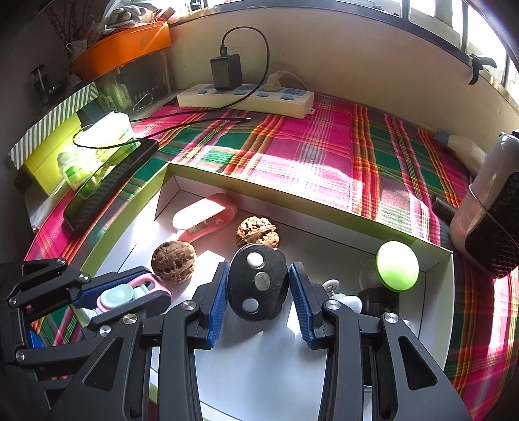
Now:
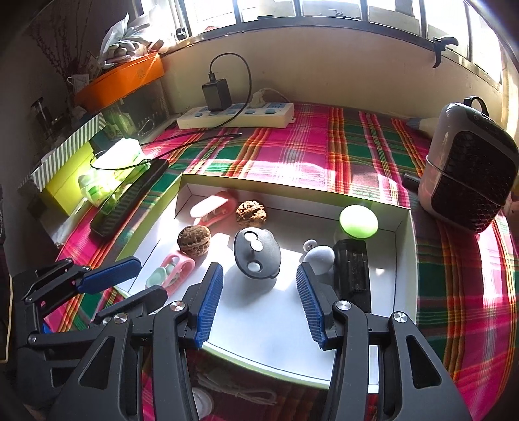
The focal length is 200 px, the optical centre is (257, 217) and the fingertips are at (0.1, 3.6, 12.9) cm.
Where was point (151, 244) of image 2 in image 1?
[125, 248]
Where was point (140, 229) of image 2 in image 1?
[114, 226]
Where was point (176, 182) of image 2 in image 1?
[162, 173]
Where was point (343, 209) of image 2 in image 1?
[381, 245]
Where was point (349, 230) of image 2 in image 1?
[386, 277]
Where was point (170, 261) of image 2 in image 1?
[142, 284]
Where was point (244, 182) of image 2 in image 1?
[249, 186]
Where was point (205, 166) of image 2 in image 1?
[201, 153]
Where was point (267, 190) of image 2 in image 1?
[280, 202]
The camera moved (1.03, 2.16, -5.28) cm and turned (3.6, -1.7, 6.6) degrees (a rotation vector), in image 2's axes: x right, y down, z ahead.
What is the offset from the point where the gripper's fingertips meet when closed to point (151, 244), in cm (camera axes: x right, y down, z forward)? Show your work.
Match in image 1: (125, 248)
Lens distortion: too large to triangulate
Estimated depth: about 18.8 cm
Right of the camera: about -11.2 cm
Down from the camera: about 2.8 cm
From the fingertips = (right, down, depth) - fingertips = (-11.2, 2.8, 18.8) - (0.1, 3.6, 12.9) = (-11.3, -0.8, 5.9) cm
Is that point where the fingertips would close? no
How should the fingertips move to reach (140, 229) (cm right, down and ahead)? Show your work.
Match in image 1: (114, 226)
Lens distortion: too large to triangulate
Estimated depth: about 17.2 cm
Right of the camera: about -11.6 cm
Down from the camera: about 1.2 cm
From the fingertips = (right, down, depth) - fingertips = (-11.6, 1.2, 17.2) - (0.1, 3.6, 12.9) = (-11.7, -2.4, 4.3) cm
Is that point where the fingertips would close? no
